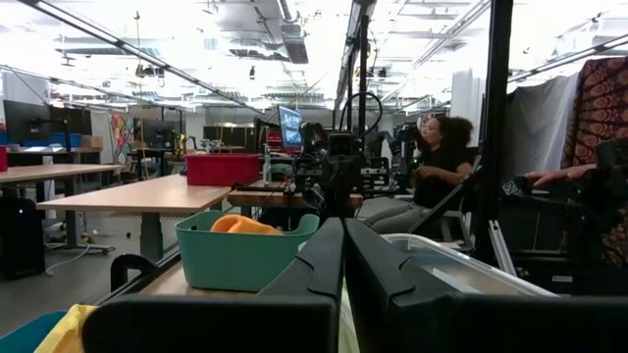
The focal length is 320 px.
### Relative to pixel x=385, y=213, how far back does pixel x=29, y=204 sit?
0.47 meters.

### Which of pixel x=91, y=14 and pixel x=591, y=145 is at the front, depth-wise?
Pixel x=591, y=145.

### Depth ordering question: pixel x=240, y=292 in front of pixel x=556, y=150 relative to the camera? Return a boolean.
True

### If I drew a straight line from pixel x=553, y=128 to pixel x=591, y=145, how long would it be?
0.48 meters.

